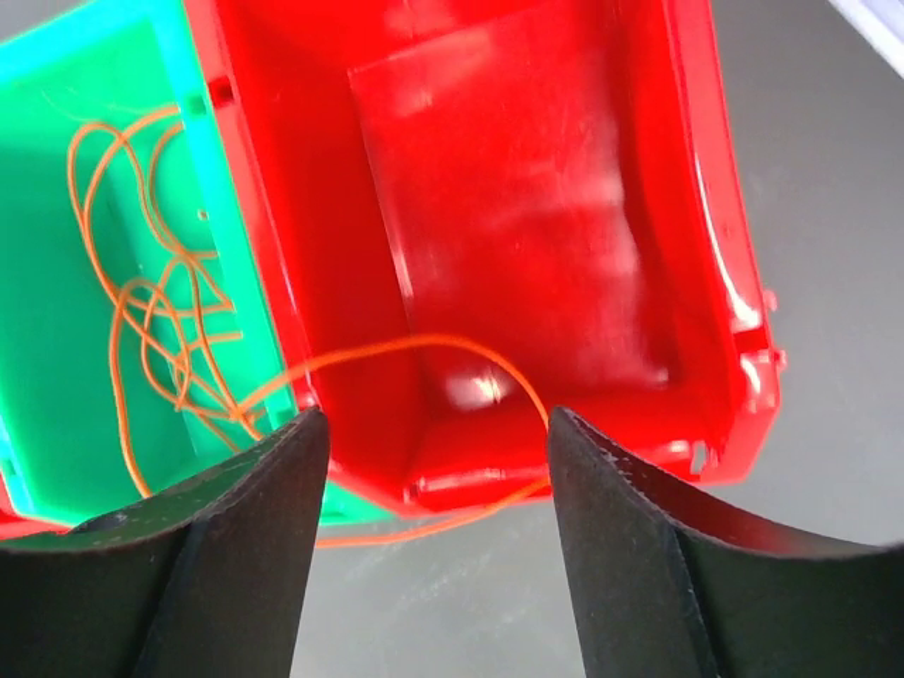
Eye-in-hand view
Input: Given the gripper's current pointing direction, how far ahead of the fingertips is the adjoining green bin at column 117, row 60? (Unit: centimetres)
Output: 8.6
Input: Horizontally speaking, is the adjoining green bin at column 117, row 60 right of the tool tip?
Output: no
